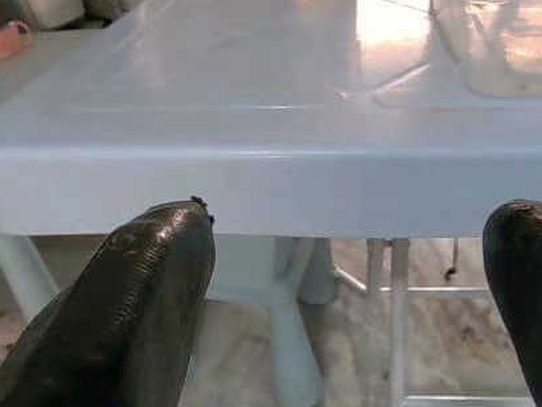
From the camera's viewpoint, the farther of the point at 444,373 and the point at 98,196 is the point at 444,373.
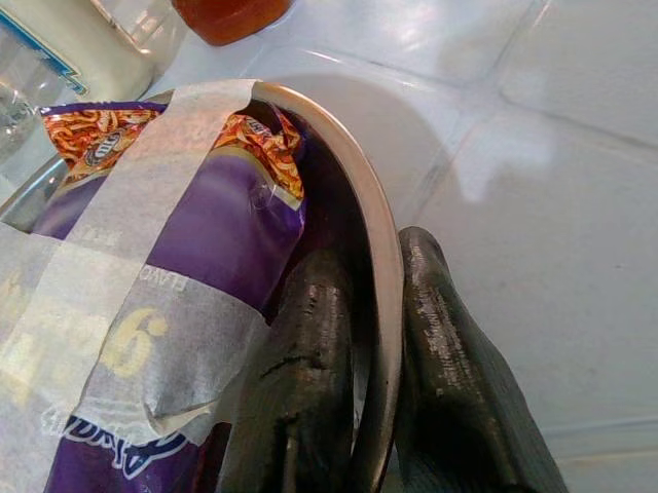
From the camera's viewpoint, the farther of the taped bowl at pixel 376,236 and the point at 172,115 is the point at 172,115.
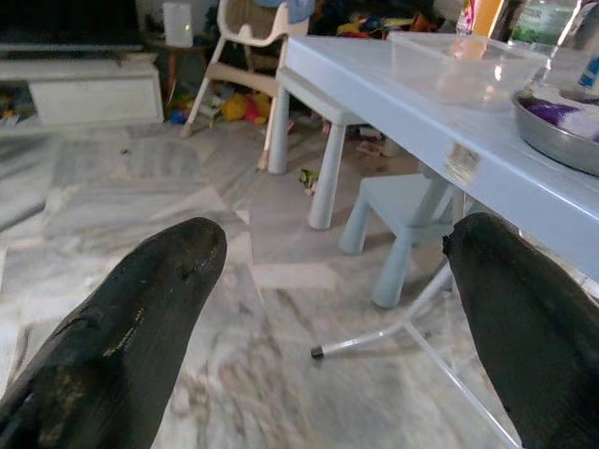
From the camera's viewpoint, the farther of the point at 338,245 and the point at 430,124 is the point at 338,245.
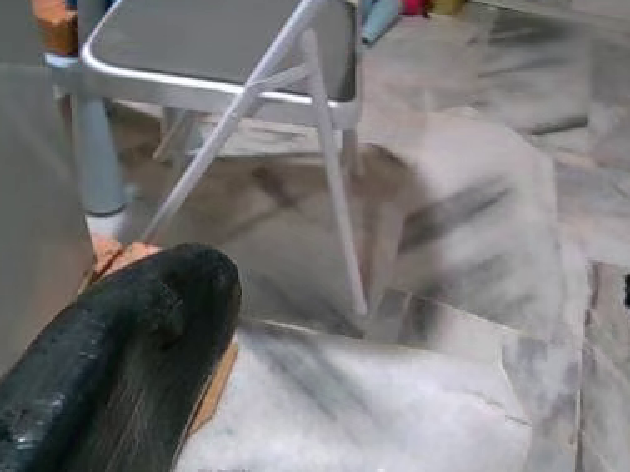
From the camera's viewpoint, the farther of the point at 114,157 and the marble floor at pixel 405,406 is the point at 114,157.
